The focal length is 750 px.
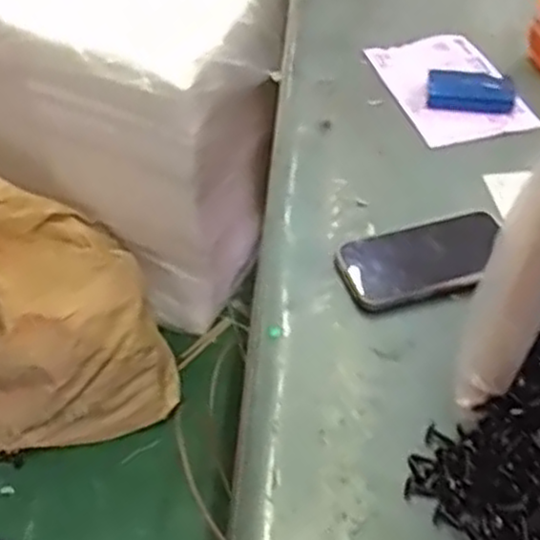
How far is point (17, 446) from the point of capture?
1325 mm

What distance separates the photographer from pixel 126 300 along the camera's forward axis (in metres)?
1.320

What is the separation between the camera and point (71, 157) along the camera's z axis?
129.8 centimetres

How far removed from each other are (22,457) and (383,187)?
94.4 cm

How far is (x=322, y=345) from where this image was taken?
23.44 inches

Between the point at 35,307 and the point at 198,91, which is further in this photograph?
the point at 35,307

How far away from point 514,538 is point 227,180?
92.9 centimetres

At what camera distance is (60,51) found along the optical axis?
3.377 feet

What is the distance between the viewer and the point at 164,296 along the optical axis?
4.943ft

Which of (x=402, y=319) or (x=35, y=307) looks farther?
(x=35, y=307)

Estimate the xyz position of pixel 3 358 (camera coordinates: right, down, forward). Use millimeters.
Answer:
(-430, 142, 1213)

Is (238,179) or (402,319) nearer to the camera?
(402,319)

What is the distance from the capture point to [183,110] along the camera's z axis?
109.8 centimetres

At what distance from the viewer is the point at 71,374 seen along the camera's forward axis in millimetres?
1255

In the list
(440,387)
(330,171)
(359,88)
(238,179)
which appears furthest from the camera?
(238,179)

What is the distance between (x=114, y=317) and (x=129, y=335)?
0.162 feet

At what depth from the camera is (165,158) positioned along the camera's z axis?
1206mm

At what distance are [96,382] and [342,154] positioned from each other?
73.5 centimetres

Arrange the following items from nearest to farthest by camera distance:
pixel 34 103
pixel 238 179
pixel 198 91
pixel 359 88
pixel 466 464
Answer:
1. pixel 466 464
2. pixel 359 88
3. pixel 198 91
4. pixel 34 103
5. pixel 238 179

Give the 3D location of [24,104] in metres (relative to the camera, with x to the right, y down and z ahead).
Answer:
(-0.403, -0.271, 1.207)

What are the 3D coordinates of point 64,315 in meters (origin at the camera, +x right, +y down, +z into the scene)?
(-0.335, 0.073, 1.220)

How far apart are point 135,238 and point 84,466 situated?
42.4 cm

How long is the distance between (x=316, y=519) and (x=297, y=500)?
0.69 inches
